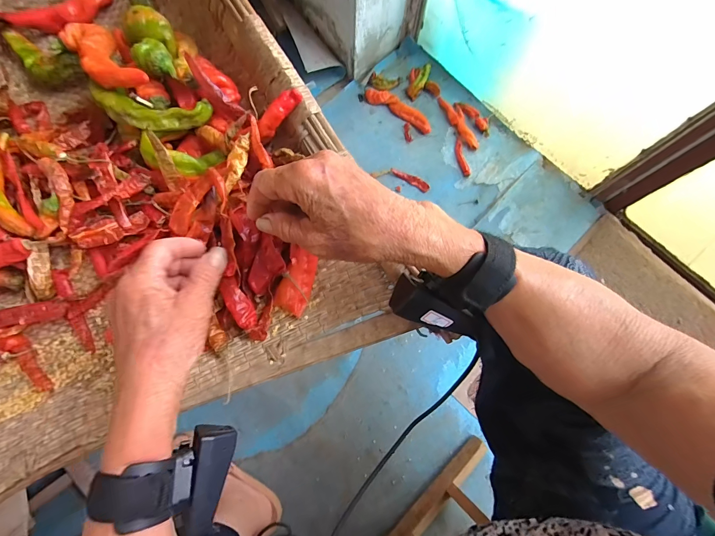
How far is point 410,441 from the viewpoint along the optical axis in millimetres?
677

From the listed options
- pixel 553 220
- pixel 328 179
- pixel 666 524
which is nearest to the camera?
pixel 328 179

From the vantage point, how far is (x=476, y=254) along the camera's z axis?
0.726 ft

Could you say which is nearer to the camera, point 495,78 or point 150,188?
point 150,188

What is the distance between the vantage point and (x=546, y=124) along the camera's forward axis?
0.85 metres

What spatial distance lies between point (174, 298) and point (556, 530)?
1.089 feet

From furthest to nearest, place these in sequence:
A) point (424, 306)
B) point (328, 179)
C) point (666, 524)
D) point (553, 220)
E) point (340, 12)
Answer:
point (553, 220), point (340, 12), point (666, 524), point (424, 306), point (328, 179)

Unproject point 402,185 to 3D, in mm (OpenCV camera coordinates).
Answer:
(113, -206, 843)

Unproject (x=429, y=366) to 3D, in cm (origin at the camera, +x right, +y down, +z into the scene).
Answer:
(14.9, 20.5, 70.3)

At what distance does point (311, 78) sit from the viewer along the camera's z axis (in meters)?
0.88

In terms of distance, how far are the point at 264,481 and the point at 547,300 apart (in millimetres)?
640

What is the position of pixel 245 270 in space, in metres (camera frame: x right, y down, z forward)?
(-0.108, 0.003, 0.327)

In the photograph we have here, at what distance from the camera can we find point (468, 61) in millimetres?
874

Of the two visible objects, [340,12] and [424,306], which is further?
[340,12]

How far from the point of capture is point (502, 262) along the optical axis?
216 millimetres

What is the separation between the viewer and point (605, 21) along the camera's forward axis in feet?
2.29

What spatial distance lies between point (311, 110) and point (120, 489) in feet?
1.07

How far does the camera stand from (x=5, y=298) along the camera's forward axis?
349 millimetres

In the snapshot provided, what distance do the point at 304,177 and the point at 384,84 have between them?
83.8 cm

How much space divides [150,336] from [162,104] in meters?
0.26

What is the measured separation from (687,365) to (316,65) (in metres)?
0.90

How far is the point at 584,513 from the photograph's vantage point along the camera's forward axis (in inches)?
11.76

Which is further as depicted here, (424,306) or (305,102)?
(305,102)
